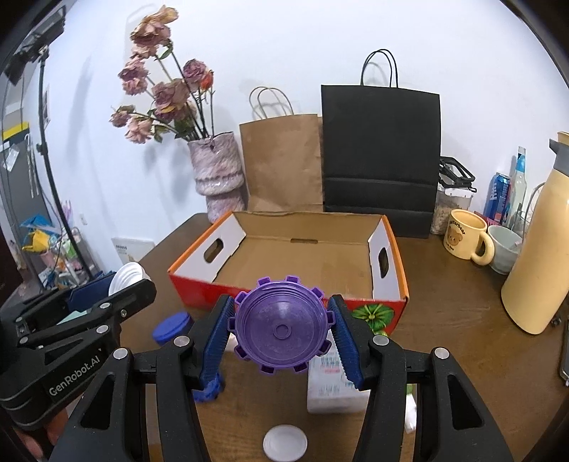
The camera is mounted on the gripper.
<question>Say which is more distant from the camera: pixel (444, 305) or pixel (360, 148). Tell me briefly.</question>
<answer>Pixel (360, 148) is more distant.</answer>
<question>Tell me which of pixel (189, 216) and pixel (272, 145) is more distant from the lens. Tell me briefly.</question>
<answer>Pixel (189, 216) is further.</answer>
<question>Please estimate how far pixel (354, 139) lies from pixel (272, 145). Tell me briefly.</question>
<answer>I get 193 mm.</answer>
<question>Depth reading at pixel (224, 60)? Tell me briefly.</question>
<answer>Maybe 425 mm.</answer>
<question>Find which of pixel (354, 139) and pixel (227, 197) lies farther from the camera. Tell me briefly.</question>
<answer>The more distant is pixel (227, 197).</answer>
